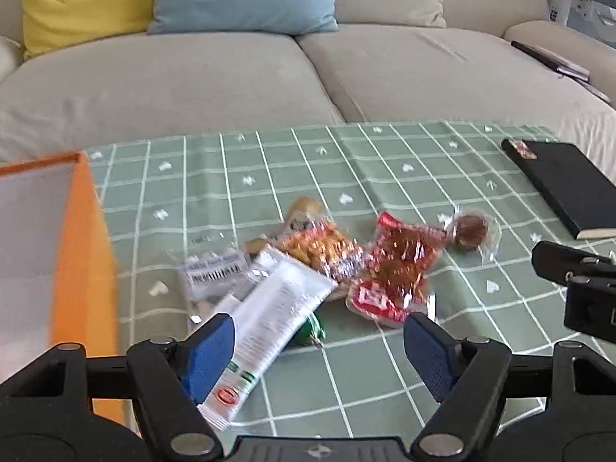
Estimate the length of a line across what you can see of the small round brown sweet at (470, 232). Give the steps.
Real size ≈ 3.2 cm
Endpoints: (470, 250), (471, 215)
Apparent size = √((471 − 470)² + (250 − 215)²) = 35 px
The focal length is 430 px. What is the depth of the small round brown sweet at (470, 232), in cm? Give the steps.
Depth = focal length × real size ÷ apparent size = 430 × 3.2 ÷ 35 = 39.3 cm
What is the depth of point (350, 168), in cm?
48.5
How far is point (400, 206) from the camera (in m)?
0.436
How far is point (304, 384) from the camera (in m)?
0.273
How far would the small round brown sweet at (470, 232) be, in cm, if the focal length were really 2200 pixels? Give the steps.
Depth = focal length × real size ÷ apparent size = 2200 × 3.2 ÷ 35 = 201.1 cm
